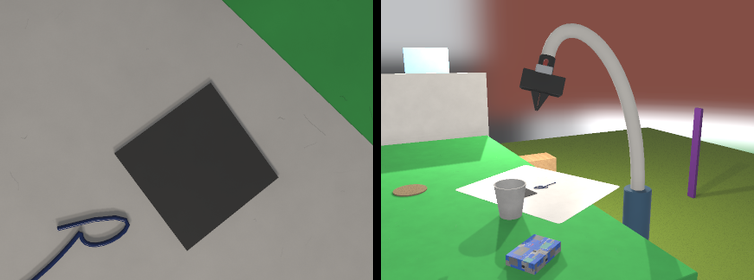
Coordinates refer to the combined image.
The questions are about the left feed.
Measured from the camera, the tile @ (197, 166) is 39cm away.
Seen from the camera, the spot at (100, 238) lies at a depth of 38cm.
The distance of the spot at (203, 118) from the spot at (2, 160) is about 14cm.
